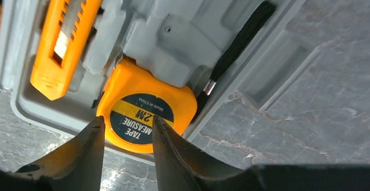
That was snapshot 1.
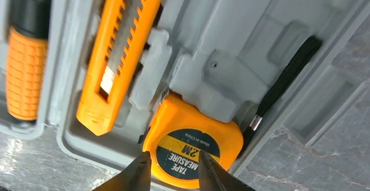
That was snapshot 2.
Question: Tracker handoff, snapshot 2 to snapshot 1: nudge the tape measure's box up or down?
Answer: up

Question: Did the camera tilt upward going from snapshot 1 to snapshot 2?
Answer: yes

